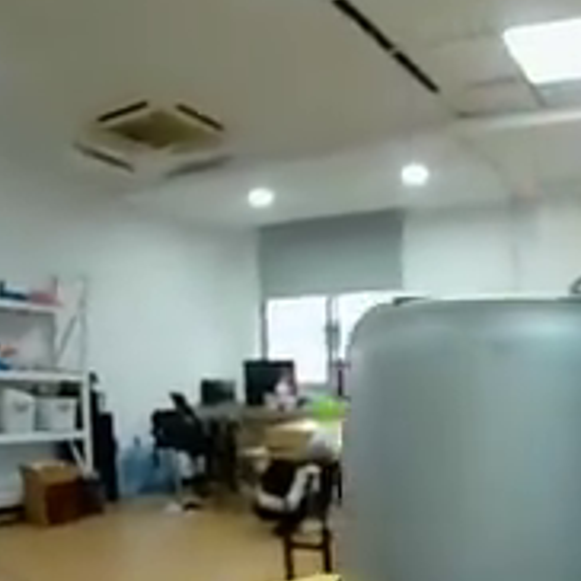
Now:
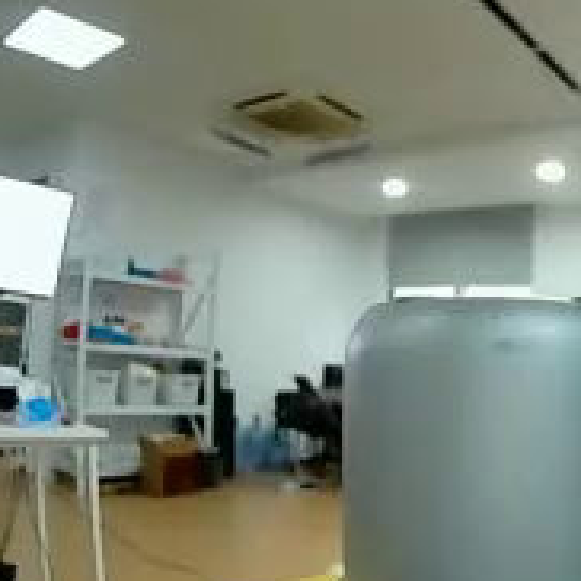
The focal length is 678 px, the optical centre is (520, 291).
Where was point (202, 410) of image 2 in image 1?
[81, 434]
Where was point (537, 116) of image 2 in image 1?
[399, 119]
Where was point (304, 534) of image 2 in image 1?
[188, 557]
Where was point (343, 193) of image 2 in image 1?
[208, 205]
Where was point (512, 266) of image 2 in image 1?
[383, 272]
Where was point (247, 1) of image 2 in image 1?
[103, 11]
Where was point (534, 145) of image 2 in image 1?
[398, 148]
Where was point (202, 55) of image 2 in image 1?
[62, 68]
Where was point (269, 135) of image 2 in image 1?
[132, 148]
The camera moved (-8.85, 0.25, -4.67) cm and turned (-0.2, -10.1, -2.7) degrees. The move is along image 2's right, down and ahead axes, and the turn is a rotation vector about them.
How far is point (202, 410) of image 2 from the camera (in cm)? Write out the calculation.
Same point in image 1: (81, 434)
Lens distortion: too large to triangulate
Depth by eye ≈ 447.4 cm
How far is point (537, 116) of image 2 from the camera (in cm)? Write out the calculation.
Same point in image 1: (399, 119)
Lens distortion: too large to triangulate
Depth by eye ≈ 428.0 cm
